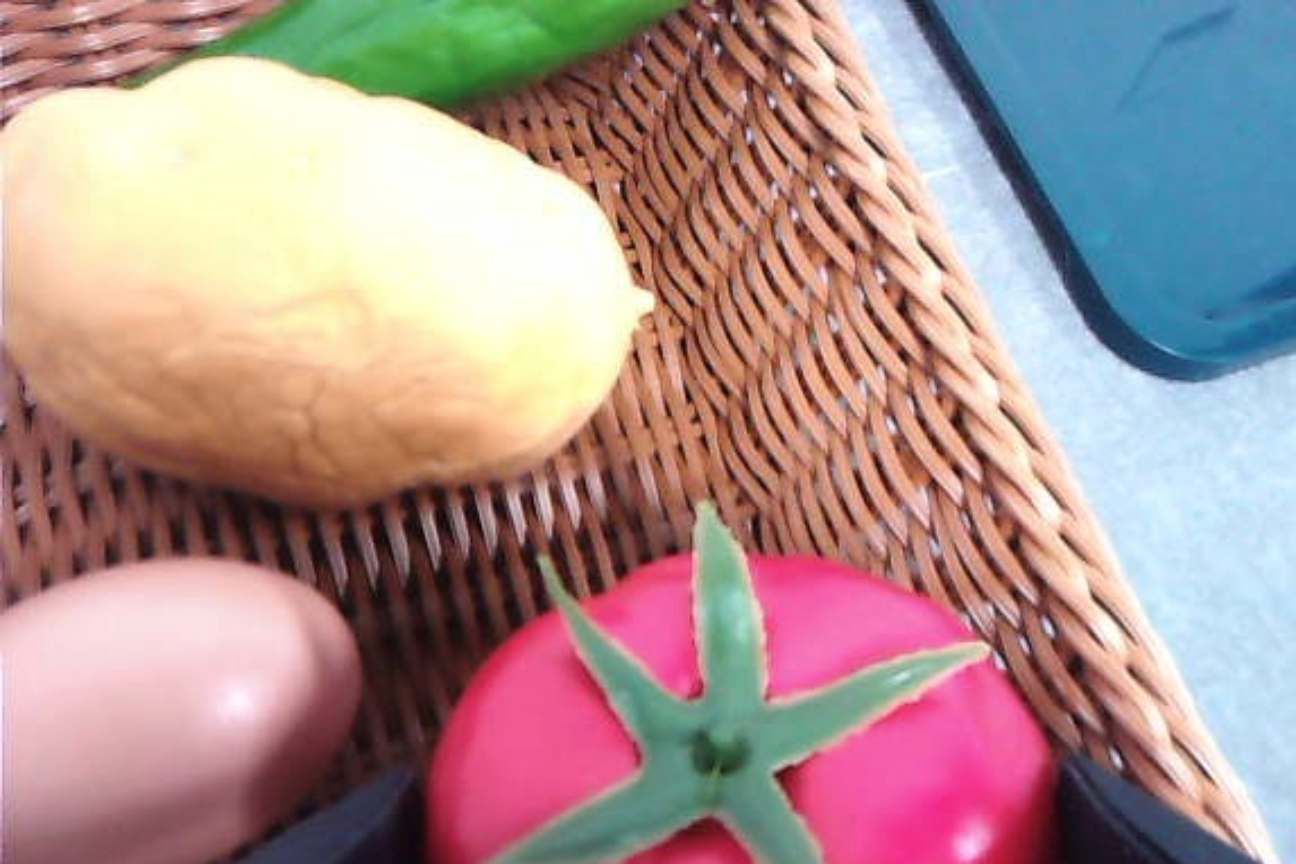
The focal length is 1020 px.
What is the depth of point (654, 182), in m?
0.213
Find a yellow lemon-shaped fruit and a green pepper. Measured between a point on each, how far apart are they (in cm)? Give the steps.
Yellow lemon-shaped fruit: at (308, 270), depth ~ 14.0 cm
Green pepper: at (433, 35), depth ~ 17.7 cm
Gap across the image ~ 5.1 cm
Depth gap = 17.7 - 14.0 = 3.7 cm
Total distance = sqrt(gap across the image**2 + depth gap**2) = sqrt(5.1**2 + 3.7**2) = 6.3 cm
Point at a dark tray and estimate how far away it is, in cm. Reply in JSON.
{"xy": [1220, 159], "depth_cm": 26.5}
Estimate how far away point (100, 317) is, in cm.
14.0
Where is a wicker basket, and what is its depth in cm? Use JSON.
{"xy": [953, 476], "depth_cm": 16.0}
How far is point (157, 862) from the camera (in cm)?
13.9
